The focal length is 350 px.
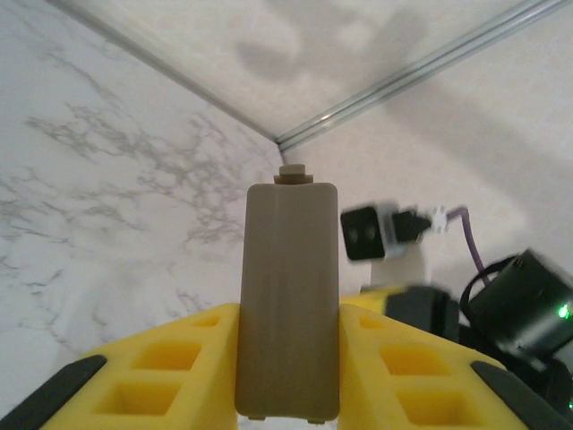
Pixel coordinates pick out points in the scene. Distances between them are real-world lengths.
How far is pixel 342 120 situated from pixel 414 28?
0.842 feet

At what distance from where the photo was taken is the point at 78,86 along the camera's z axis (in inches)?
14.73

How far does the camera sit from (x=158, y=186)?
0.424 m

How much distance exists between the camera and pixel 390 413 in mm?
51

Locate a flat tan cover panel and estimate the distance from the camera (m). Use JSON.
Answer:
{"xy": [288, 305], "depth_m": 0.082}

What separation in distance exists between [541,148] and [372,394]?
29.85 inches

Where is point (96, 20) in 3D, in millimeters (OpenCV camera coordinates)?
(-241, -246, 442)

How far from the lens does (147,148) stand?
1.422 ft

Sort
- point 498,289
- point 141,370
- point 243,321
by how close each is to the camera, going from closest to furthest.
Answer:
point 141,370, point 243,321, point 498,289

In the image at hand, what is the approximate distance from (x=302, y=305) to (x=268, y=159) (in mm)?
692

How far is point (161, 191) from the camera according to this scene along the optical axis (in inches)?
16.76

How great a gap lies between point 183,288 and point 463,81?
689mm

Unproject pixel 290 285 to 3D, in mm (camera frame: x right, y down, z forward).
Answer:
(1, 17, 83)

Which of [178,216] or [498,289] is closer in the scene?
[498,289]

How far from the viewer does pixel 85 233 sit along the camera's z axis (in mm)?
316

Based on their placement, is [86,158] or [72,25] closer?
[86,158]

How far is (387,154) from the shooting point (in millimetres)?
780

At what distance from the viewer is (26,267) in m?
0.262
